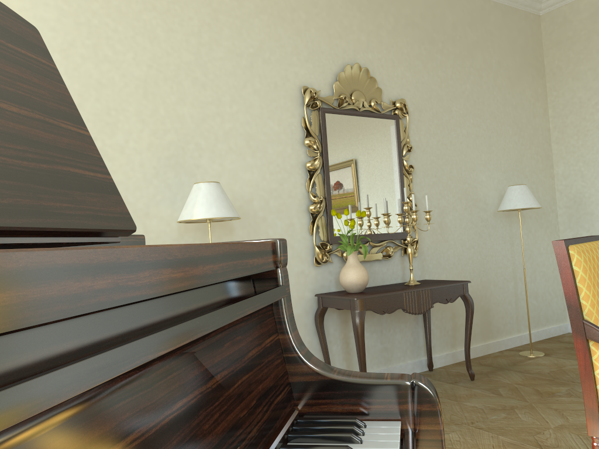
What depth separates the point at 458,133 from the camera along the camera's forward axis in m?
4.87

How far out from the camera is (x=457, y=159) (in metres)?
4.84

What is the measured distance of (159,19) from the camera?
3.37 m

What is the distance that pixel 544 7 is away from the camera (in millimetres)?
5651

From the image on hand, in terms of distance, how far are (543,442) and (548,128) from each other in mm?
3925

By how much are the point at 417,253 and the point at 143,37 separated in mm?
2745

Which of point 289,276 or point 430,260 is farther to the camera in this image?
point 430,260

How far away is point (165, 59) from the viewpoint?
337 centimetres

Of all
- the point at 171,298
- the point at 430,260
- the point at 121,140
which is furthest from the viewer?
the point at 430,260

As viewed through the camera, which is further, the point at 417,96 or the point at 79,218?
the point at 417,96

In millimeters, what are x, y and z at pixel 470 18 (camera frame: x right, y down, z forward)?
(1671, -2020, 5083)

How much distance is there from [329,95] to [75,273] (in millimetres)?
3884

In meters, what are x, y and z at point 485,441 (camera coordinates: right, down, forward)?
(1.02, 1.19, 2.84)

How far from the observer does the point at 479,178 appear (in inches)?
196

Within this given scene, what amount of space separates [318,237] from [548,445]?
1.98 m

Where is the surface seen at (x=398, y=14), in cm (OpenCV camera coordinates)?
(87, -184, 455)

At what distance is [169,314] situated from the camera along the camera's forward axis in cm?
59

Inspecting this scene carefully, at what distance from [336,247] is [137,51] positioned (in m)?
1.97

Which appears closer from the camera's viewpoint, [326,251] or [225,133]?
[225,133]

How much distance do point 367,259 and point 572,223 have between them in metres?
2.78

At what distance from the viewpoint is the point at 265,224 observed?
12.1 ft

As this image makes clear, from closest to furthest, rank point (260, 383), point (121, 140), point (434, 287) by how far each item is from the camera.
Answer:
point (260, 383)
point (121, 140)
point (434, 287)

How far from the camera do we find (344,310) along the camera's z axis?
4.01 m
